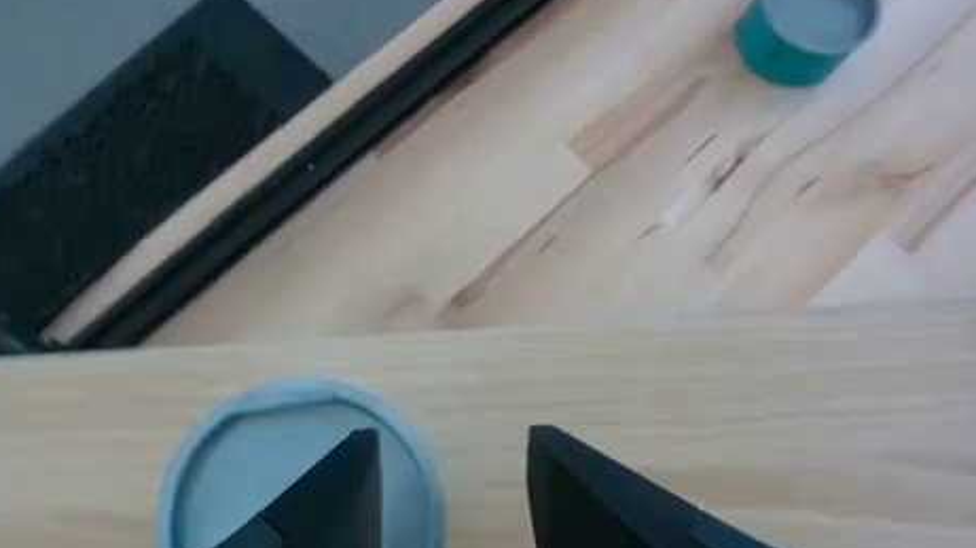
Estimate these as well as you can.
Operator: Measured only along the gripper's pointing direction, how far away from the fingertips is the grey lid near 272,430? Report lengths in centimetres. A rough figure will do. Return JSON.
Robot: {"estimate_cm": 4}
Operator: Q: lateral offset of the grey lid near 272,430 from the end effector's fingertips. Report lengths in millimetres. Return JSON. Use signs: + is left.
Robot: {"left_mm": 37}
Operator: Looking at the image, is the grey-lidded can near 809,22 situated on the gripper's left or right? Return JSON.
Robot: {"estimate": "right"}
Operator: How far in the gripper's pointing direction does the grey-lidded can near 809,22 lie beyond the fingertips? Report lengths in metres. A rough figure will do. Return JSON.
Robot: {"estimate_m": 0.32}
